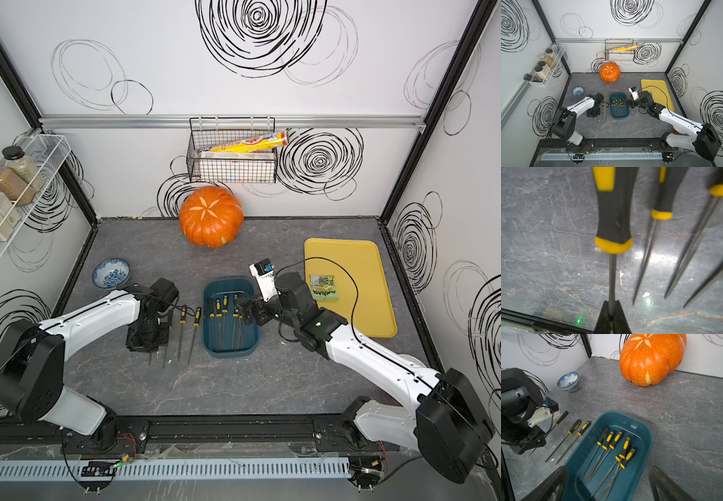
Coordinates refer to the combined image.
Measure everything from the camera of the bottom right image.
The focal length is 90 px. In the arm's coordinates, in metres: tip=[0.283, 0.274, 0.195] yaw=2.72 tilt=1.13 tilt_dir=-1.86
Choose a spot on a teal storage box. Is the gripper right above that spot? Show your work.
Teal storage box: pixel (646, 438)
Where the gripper would land: (626, 483)
Error right in the picture ≈ 0.066 m
Error up in the picture ≈ 0.097 m
Picture right, in the arm's axes = (cos(yaw), sin(yaw)) = (cos(2.72), sin(2.72)) = (-0.912, 0.409)
Picture up, in the arm's axes = (-sin(yaw), cos(yaw)) = (-0.409, -0.912)
Move = error right × picture right + error up × picture up = 0.066 × (-0.912, 0.409) + 0.097 × (-0.409, -0.912) = (-0.100, -0.061) m
New position = tip + move = (0.283, 0.274) + (-0.100, -0.061) = (0.183, 0.213) m
Distance to move = √((-0.100)² + (-0.061)²) = 0.117 m
Lined up (within 0.02 m)? 0.117 ≥ 0.02, so no
